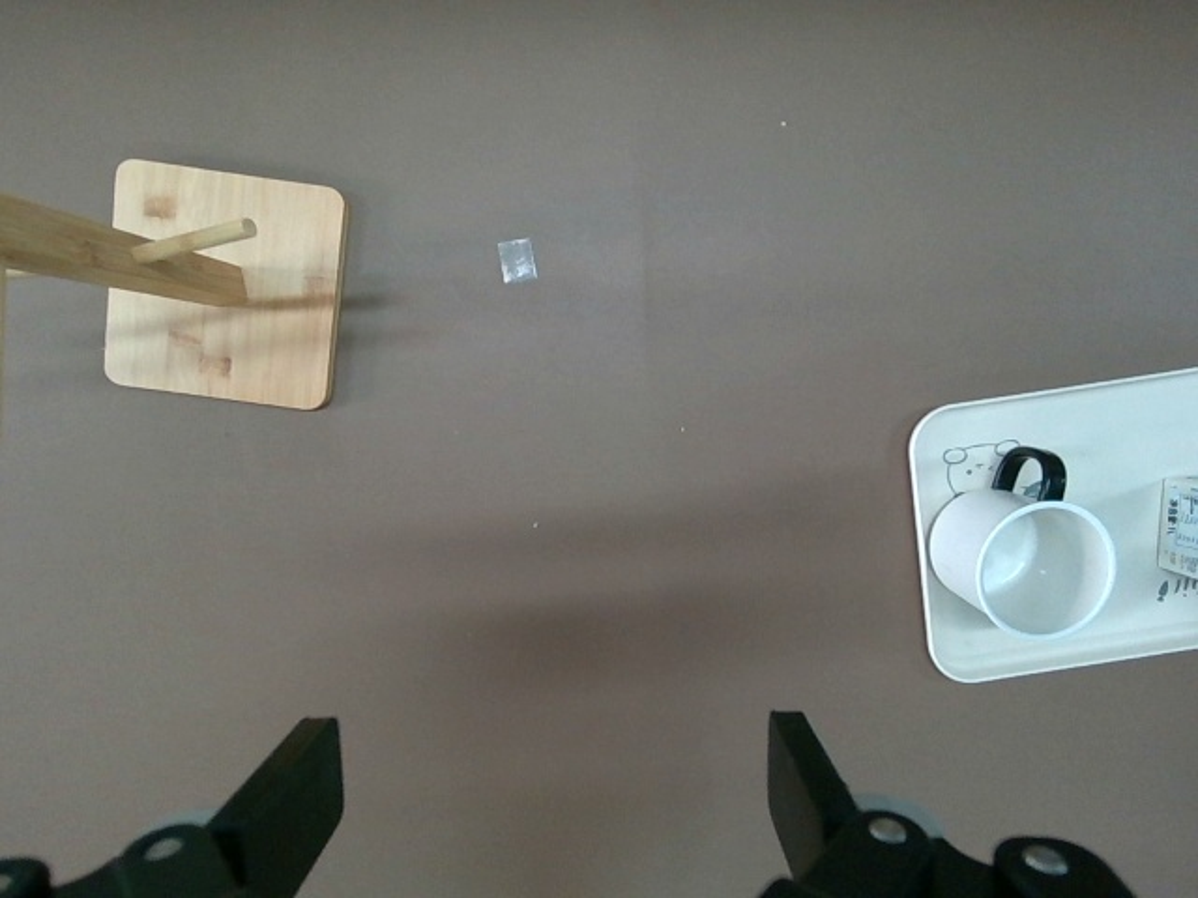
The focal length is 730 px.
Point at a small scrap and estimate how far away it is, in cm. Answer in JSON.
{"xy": [515, 262], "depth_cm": 52.7}
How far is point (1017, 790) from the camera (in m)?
0.579
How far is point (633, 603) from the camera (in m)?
0.556
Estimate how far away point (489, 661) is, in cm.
55.9
